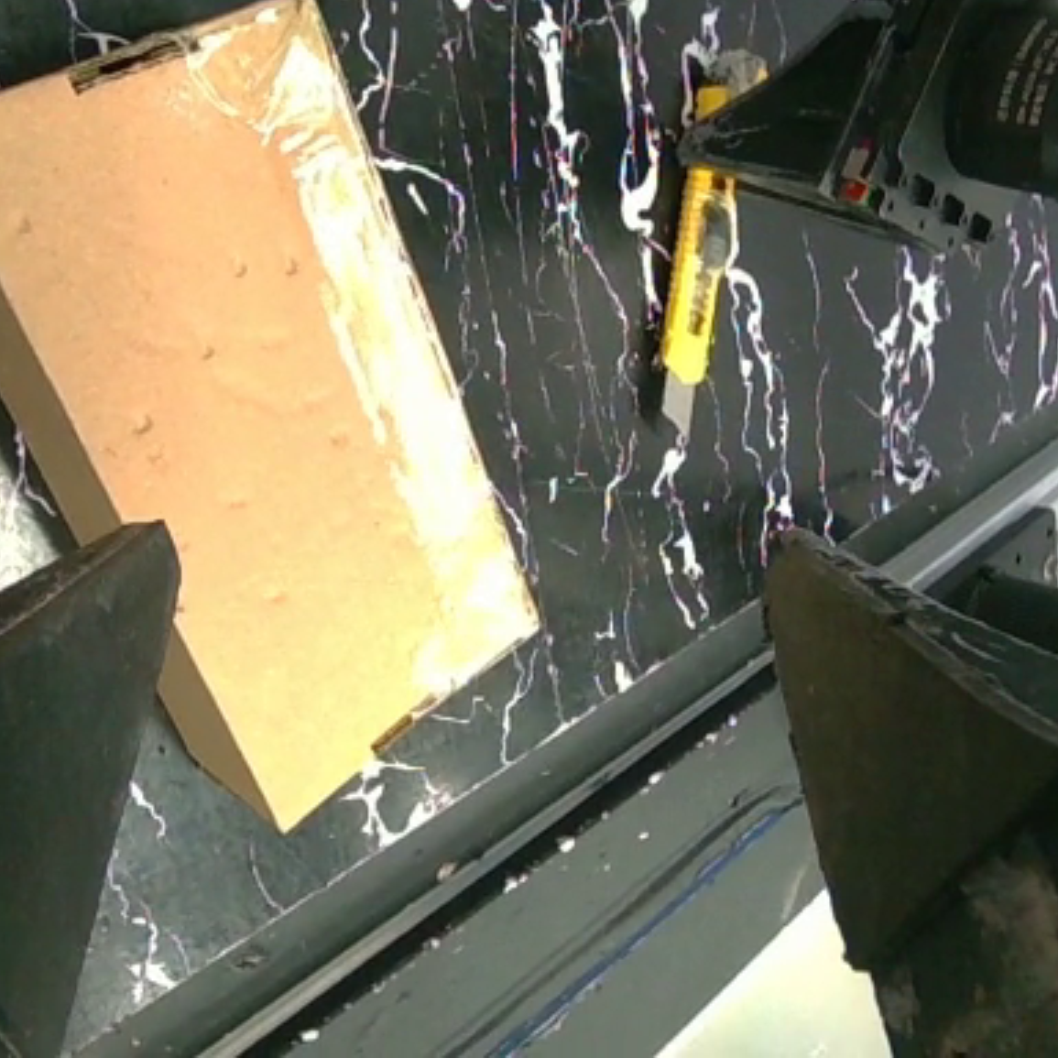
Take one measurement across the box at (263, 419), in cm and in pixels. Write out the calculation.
Real span ~ 17.6 cm
Edges: (86, 64), (412, 715)
Apparent span = sqrt((412 - 86)**2 + (715 - 64)**2) = 728 px
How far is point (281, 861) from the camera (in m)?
0.32
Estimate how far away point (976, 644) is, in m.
0.10
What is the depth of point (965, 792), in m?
0.09
